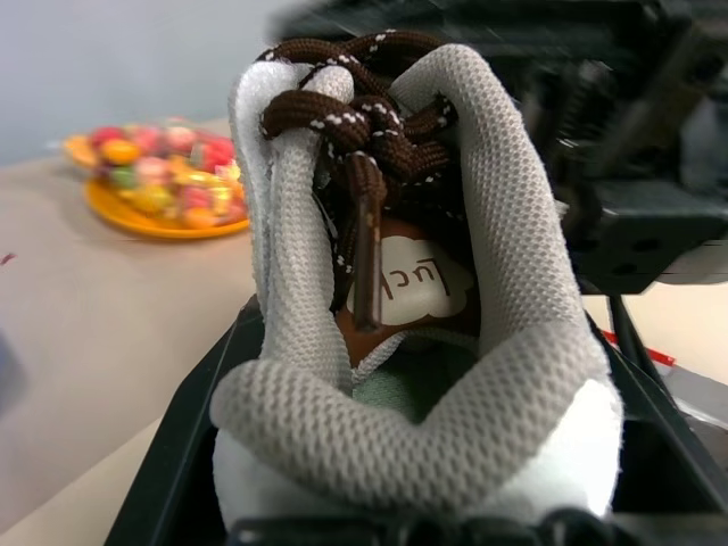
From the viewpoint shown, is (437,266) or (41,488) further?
(41,488)

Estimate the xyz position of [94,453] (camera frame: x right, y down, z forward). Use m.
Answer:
(-0.136, 0.091, 0.225)

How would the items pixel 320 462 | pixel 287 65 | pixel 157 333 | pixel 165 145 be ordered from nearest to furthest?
pixel 320 462
pixel 287 65
pixel 157 333
pixel 165 145

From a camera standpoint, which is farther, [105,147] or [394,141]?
[105,147]

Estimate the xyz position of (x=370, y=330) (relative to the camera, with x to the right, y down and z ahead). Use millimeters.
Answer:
(1, 8, 61)

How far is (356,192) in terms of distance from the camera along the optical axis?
0.214 feet

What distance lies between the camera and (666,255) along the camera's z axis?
0.329ft

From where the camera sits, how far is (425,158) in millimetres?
72

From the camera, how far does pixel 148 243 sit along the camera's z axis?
0.374 m

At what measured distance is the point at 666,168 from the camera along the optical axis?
0.302 ft

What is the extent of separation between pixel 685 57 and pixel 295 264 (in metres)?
0.074

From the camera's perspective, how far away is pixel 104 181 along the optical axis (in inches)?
15.01

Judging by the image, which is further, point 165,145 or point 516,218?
point 165,145

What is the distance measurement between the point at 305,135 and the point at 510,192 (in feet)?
0.103

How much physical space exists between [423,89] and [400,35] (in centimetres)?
1.1

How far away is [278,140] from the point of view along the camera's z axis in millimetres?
69

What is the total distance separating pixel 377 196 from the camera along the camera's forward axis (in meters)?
0.065

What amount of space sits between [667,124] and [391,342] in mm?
68

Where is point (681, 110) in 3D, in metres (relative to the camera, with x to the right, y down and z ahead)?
(0.061, -0.031, 0.084)

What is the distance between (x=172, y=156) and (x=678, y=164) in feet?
1.231

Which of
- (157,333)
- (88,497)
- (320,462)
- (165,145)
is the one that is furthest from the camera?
(165,145)

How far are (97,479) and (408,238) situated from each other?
0.221 m

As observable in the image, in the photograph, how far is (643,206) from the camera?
0.296 feet
